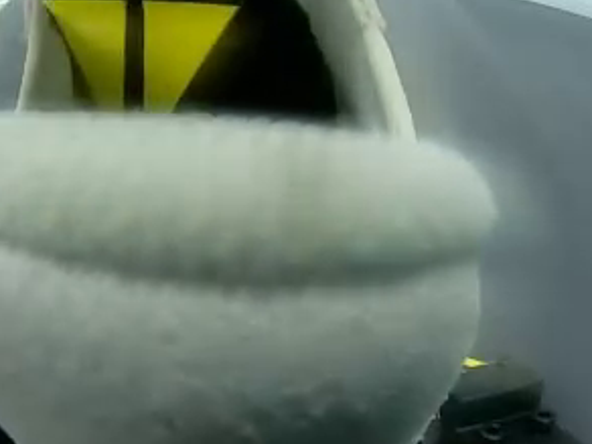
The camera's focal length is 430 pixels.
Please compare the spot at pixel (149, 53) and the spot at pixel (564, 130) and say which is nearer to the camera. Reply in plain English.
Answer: Of the spot at pixel (149, 53) and the spot at pixel (564, 130), the camera is closer to the spot at pixel (149, 53).
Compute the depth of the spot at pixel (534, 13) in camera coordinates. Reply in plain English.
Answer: From the lens, the spot at pixel (534, 13) is about 29.0 centimeters away.
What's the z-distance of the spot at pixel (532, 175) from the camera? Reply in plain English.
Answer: The spot at pixel (532, 175) is at a depth of 18.4 centimeters.
